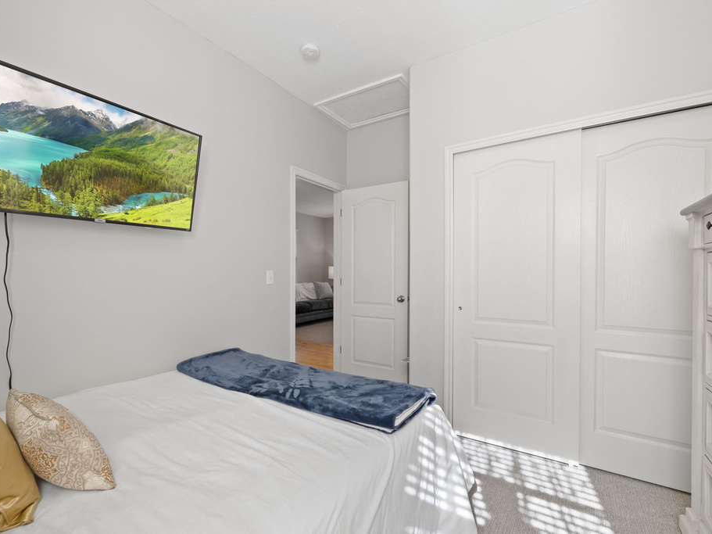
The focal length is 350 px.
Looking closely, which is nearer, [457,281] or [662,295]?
[662,295]

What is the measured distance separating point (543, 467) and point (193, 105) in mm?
3158

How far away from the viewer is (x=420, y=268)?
8.89ft

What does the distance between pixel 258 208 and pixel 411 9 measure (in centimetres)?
167

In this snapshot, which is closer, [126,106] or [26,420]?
[26,420]

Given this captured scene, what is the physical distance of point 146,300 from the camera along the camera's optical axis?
202cm

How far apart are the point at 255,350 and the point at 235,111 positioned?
180 centimetres

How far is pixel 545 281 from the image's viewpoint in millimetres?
2272

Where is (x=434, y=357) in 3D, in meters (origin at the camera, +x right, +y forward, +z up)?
(0.59, 2.64, -0.68)

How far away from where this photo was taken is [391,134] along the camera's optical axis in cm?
354

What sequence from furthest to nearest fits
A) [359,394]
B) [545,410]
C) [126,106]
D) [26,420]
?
1. [545,410]
2. [126,106]
3. [359,394]
4. [26,420]

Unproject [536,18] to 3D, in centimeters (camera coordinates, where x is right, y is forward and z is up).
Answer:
(114, 225, 158)

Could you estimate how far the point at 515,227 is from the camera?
2.38m

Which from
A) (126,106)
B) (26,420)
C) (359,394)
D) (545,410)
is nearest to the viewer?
(26,420)

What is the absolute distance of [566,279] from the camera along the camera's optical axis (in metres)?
2.20

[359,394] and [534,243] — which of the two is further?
[534,243]

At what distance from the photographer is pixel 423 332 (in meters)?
2.69

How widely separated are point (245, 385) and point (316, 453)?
0.72 m

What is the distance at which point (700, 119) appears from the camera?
6.23ft

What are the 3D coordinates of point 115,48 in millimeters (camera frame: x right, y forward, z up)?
(-1302, 1886, 1182)

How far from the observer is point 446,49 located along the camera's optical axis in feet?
8.41

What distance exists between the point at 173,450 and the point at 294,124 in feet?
8.87

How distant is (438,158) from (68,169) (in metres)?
2.23
